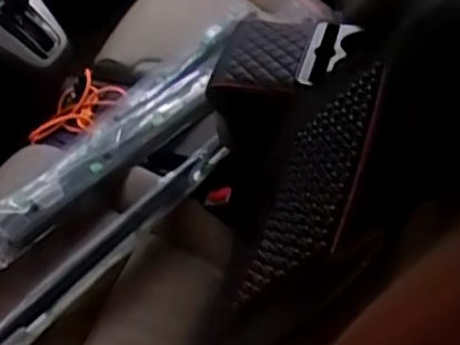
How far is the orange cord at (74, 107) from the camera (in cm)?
119.2
